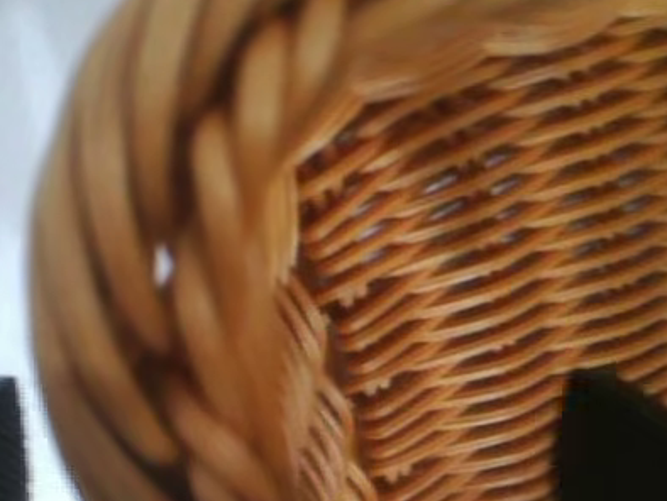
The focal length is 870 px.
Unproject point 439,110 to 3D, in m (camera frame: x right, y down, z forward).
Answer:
(0.017, -0.023, 0.145)

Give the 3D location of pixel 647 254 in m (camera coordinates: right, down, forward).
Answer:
(0.059, 0.001, 0.165)

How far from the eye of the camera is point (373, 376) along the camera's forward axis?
0.156 m

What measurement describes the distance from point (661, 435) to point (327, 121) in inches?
2.76

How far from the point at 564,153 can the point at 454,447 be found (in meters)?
0.059

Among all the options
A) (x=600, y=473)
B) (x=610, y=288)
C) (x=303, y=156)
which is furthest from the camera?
(x=610, y=288)

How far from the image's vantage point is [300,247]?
0.480 ft

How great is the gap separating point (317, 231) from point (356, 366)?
0.088 ft

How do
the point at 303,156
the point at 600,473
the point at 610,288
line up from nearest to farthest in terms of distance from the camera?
the point at 600,473
the point at 303,156
the point at 610,288

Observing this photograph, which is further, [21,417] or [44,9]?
[44,9]

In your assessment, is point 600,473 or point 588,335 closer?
point 600,473

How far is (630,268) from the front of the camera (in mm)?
165

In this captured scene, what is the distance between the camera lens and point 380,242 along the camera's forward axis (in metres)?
0.148

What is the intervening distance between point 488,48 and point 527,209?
3.0cm

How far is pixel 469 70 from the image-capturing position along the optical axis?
0.143 metres

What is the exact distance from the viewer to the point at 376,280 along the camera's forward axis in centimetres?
15.0

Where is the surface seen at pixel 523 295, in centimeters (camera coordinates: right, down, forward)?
(3.5, 0.8, 16.0)

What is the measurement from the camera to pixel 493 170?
150 mm

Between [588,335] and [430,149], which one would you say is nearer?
[430,149]

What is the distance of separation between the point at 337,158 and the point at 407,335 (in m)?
0.035

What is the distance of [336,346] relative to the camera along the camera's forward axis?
0.502 ft

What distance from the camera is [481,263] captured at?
0.154 meters

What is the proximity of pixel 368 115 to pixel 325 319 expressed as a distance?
36 mm
